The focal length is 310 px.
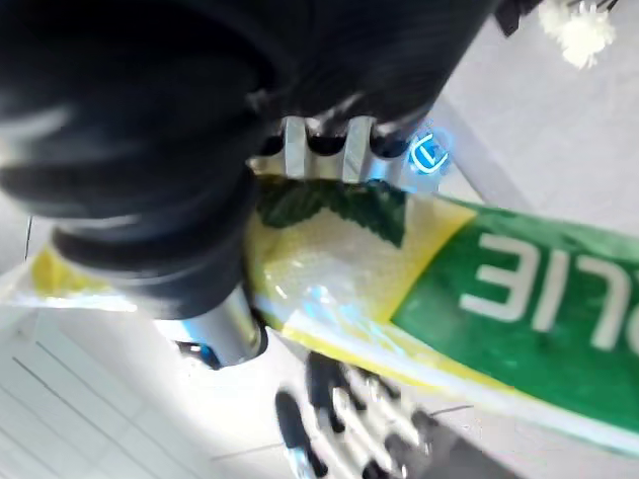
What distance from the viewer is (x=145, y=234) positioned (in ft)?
0.209

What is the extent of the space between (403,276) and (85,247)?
0.299 ft

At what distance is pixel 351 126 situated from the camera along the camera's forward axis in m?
0.101

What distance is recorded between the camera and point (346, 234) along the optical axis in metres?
0.095

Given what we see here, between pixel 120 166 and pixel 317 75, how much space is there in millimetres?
44

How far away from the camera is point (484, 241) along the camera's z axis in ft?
0.310

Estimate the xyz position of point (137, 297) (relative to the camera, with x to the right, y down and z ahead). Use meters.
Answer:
(-0.048, 0.015, 0.078)

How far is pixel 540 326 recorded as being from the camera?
80 mm

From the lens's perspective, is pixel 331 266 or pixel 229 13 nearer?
pixel 229 13

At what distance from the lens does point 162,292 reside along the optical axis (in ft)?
0.254

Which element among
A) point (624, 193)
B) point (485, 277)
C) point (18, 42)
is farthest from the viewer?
point (624, 193)

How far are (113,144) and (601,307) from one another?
0.109 meters

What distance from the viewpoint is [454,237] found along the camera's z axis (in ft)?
0.308

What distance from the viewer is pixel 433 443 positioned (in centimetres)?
24.6

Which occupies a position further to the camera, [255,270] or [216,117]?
[255,270]

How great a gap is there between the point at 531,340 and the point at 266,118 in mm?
87

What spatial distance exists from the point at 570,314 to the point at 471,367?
0.104 ft

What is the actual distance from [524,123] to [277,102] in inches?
20.75

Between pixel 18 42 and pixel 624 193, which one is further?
pixel 624 193

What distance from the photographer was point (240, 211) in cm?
7.5

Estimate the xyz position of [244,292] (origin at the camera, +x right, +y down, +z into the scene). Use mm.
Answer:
(-24, 17, 97)

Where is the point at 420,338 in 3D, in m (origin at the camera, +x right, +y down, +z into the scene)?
(0.034, 0.033, 0.103)

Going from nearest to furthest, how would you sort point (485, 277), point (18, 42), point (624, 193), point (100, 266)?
point (18, 42), point (100, 266), point (485, 277), point (624, 193)
